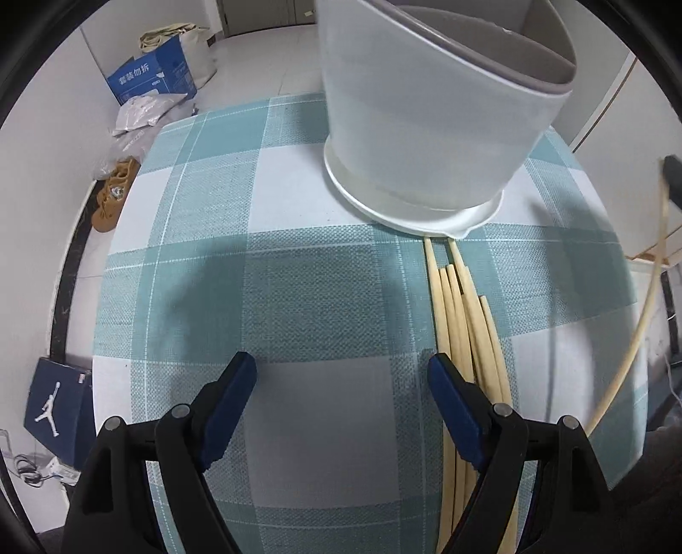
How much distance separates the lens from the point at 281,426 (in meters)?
0.108

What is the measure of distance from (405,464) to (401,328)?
67mm

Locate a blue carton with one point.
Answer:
(151, 79)

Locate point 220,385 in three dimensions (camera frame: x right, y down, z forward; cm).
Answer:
(-4.3, 3.4, 8.4)

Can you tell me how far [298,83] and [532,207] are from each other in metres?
1.147

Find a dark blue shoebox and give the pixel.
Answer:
(58, 405)

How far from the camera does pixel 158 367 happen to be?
0.374 feet

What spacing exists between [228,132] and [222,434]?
0.209m

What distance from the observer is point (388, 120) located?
2.97 inches

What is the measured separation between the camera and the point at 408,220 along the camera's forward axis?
12.5 cm

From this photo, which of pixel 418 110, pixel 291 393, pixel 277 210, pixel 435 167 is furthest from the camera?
pixel 277 210

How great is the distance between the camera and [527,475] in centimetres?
9.2

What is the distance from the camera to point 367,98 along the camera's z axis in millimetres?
71

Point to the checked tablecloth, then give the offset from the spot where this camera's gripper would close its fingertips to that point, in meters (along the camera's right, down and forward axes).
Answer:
(264,239), offset (-0.041, -0.063, 0.008)

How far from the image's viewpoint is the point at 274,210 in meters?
0.145

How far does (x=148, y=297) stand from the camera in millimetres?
126

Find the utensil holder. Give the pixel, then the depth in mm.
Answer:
(431, 115), 65 mm

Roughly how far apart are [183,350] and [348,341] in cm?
8.7

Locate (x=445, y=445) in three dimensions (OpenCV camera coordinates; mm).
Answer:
(50, 74, 102)

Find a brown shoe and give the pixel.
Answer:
[112,200]

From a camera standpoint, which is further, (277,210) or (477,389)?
(277,210)
